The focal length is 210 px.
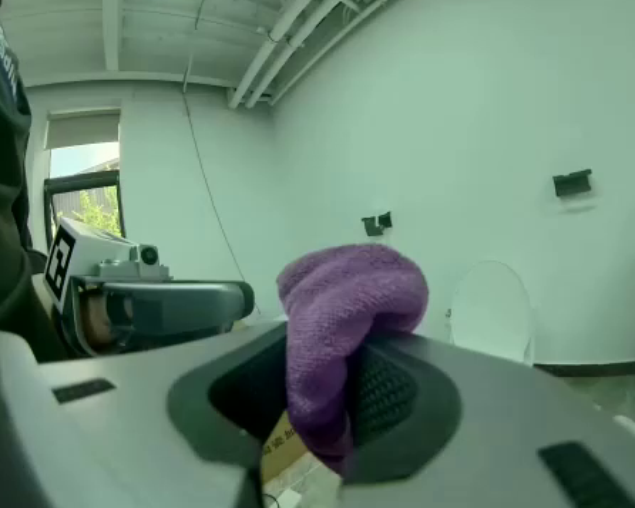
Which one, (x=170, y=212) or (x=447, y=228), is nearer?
(x=447, y=228)

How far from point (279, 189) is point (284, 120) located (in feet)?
2.482

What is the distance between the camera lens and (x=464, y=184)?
3.280ft

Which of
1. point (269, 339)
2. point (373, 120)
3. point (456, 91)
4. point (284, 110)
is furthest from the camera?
point (284, 110)

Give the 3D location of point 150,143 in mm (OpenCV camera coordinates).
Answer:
(-1464, -914, 1408)

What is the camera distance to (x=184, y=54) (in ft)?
3.959

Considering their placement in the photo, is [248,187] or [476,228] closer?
[476,228]

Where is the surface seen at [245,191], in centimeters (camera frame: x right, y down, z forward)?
(-70.4, -59.9, 196.2)

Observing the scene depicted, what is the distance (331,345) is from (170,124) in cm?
229.0

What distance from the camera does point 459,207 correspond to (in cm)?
106.2

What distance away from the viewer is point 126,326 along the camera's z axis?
103 millimetres

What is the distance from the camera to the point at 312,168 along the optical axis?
183.6cm

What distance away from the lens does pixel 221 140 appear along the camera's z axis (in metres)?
1.794

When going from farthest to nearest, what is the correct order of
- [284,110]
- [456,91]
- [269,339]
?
[284,110]
[456,91]
[269,339]

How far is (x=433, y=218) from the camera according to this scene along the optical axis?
118.9 cm

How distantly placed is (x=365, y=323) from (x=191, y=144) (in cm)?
219.5

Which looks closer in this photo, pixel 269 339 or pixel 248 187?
pixel 269 339

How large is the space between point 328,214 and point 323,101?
97.8 cm

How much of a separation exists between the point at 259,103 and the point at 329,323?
8.747 feet

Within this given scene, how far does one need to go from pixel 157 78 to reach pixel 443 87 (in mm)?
2292

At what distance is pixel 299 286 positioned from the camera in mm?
97

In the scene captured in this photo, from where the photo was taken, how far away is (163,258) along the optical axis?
5.022 ft

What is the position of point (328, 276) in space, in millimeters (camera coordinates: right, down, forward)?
(4, 10, 90)
